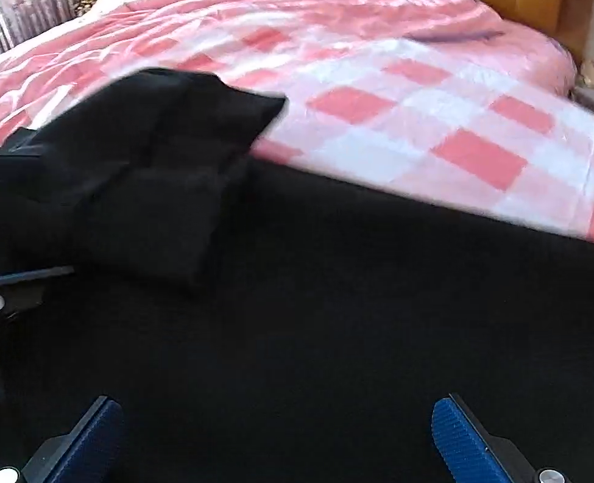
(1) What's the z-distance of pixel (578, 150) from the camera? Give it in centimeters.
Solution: Looks like 24.2 centimeters.
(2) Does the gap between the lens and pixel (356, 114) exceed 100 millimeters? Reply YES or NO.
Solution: YES
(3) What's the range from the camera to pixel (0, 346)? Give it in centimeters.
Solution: Approximately 13.3 centimeters.
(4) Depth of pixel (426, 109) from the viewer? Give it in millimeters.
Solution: 278 millimeters.
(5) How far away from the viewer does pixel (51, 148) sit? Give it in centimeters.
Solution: That's 17.6 centimeters.
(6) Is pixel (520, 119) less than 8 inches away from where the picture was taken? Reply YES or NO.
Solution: NO
